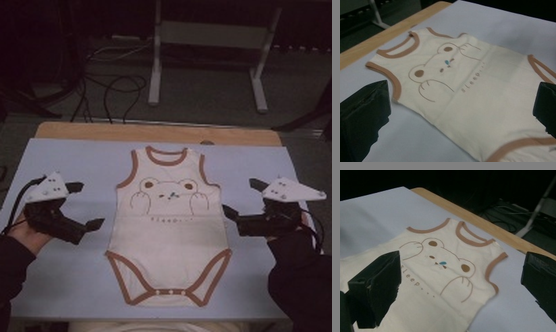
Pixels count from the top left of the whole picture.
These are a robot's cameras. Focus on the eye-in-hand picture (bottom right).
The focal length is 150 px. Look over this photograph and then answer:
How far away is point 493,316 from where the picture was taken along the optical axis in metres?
0.264

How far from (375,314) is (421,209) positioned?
19.31 inches

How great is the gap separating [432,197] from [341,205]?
34.2cm

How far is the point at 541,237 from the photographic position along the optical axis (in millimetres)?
1622

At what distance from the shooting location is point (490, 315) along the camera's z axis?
0.871 ft

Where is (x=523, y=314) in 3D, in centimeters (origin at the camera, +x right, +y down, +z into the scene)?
(14.1, 11.9, 27.4)

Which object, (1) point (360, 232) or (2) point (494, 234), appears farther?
(2) point (494, 234)

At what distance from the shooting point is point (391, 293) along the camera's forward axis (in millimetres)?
78

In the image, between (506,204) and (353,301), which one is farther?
(506,204)

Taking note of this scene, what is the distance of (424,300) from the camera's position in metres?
0.270

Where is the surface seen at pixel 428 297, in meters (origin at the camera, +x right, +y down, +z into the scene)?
(-0.036, 0.087, 0.276)

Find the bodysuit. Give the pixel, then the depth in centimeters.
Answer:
(438, 281), 30.4 centimeters

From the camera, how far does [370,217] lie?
0.446 m

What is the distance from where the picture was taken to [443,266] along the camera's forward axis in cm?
33.5

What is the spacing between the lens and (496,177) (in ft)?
5.669

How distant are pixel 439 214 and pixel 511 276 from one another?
30.7 cm

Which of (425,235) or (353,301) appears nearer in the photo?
(353,301)

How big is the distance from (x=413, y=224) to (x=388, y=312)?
269mm
